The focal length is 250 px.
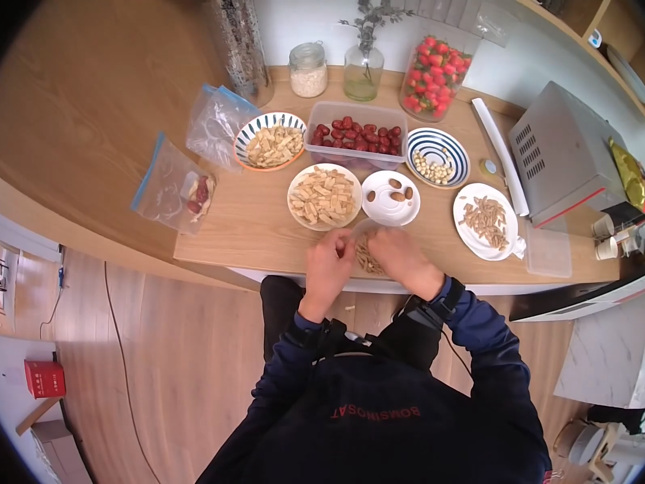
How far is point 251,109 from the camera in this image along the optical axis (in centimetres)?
54.2

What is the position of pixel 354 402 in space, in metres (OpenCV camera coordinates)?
(0.045, 0.237, 0.307)

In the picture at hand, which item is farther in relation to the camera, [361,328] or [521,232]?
[361,328]

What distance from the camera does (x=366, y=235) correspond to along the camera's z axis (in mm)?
492

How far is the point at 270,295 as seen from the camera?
0.78m

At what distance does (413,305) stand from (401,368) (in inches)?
6.29

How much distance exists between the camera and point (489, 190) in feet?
1.64

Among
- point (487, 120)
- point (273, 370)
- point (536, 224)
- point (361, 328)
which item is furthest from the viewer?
point (361, 328)

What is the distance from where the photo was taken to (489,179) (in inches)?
20.67

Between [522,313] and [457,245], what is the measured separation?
1.18 m

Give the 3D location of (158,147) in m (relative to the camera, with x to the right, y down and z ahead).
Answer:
(-0.332, -0.187, 0.389)

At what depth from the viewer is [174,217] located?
18.82 inches

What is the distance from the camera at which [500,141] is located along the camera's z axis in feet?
1.67

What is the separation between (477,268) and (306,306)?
359 mm

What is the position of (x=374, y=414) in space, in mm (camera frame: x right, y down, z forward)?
(67, 234, 271)

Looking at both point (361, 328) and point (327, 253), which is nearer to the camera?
point (327, 253)

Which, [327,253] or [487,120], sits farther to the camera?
[487,120]

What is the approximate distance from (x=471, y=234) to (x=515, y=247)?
13.4cm

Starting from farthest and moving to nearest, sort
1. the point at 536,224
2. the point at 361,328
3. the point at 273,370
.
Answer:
the point at 361,328, the point at 536,224, the point at 273,370

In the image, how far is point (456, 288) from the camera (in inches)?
13.15

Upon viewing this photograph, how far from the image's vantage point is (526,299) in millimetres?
1074

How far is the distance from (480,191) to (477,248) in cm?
14.9

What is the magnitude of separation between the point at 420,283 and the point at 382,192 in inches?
9.51
